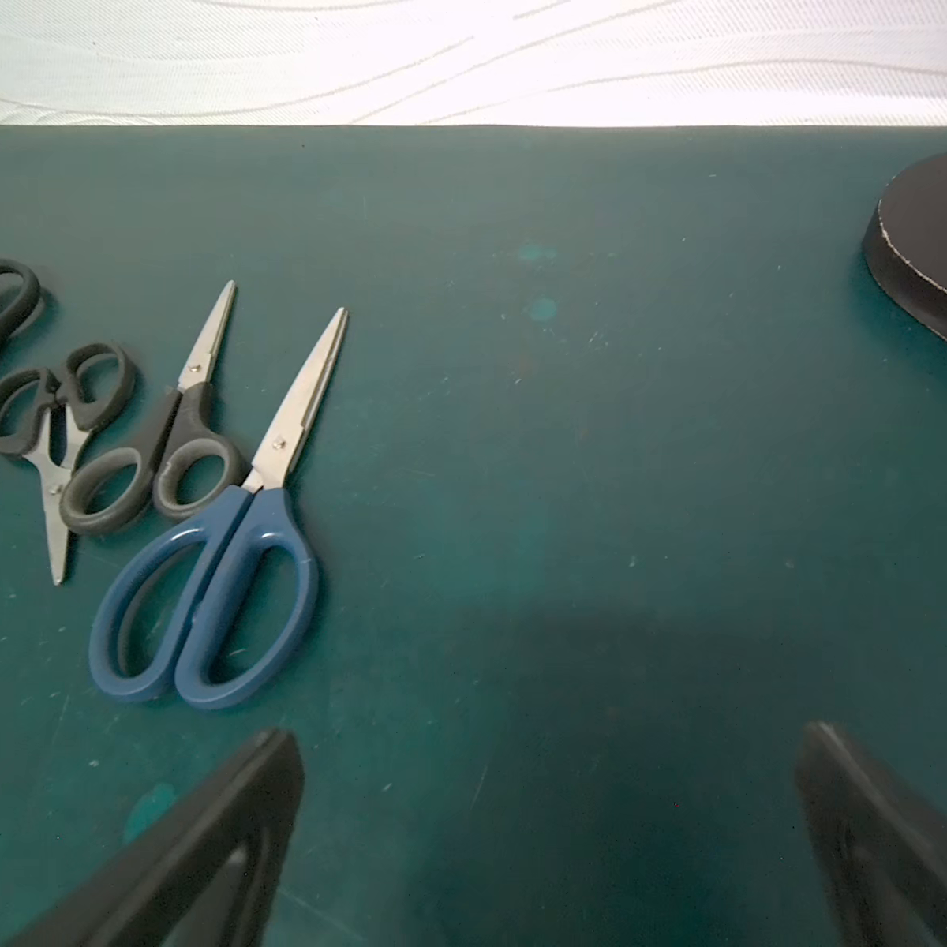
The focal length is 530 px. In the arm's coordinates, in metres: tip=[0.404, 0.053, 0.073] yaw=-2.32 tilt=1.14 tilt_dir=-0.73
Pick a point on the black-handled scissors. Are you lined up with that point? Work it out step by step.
Black-handled scissors: at (174, 442)
Going straight down, the gripper lands at: (539, 824)
Gap right in the picture: about -0.149 m
Gap up in the picture: about 0.124 m
Picture right, in the arm's axes = (cos(yaw), sin(yaw)) = (cos(-2.32), sin(-2.32)) = (-0.681, -0.732)
Picture up, in the arm's axes = (-sin(yaw), cos(yaw)) = (0.732, -0.681)
Move = gap right * picture right + gap up * picture up = -0.149 * (-0.681, -0.732) + 0.124 * (0.732, -0.681) = (0.192, 0.025) m
Goal = tip + move = (0.404, 0.053) + (0.192, 0.025) = (0.596, 0.078) m
Length of the move = sqrt(0.192^2 + 0.025^2) = 0.194 m
Lined up (within 0.02 m)? 0.194 >= 0.02, so no
